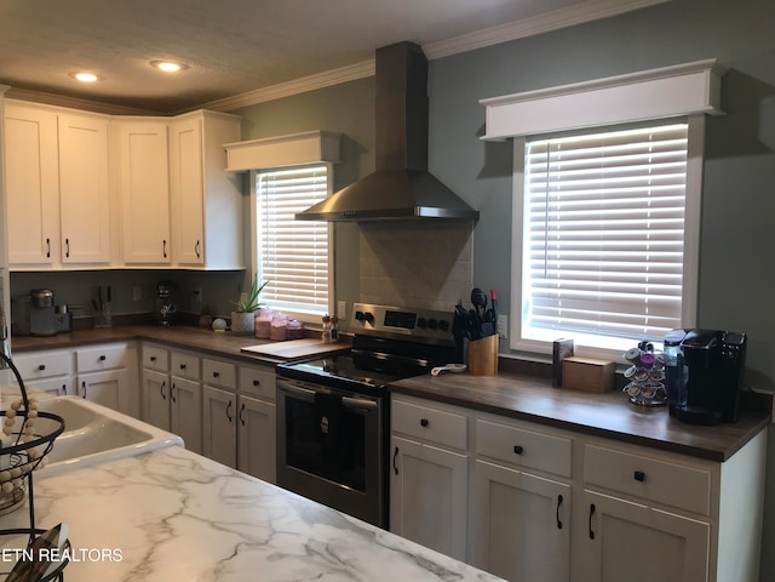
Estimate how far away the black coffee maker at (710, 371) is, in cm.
223.6
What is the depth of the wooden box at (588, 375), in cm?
274.4
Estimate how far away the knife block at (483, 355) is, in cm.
305.1
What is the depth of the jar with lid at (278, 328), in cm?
411.3
